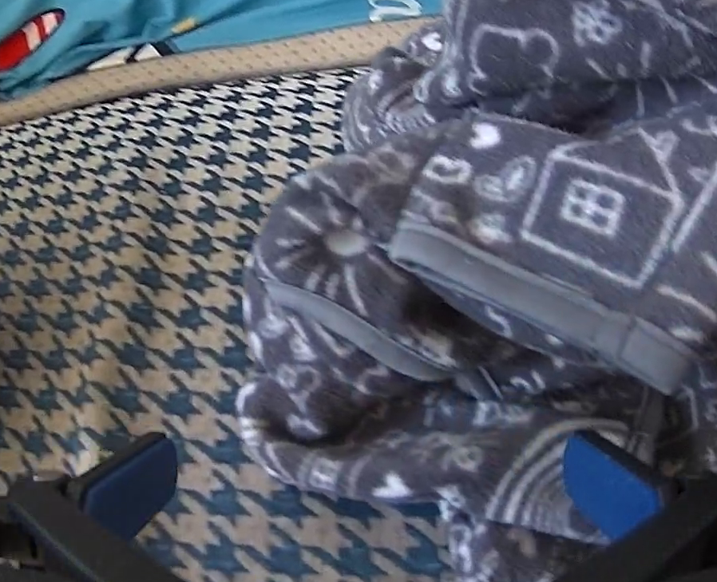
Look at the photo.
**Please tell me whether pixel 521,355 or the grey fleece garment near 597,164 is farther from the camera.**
Pixel 521,355.

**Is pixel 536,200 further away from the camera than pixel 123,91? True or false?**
False.

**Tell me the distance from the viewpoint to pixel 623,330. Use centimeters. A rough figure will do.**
Approx. 13cm.

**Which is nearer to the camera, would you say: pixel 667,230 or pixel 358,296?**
Pixel 667,230.

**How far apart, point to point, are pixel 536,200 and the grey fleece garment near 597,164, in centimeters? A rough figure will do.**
Approx. 2cm.

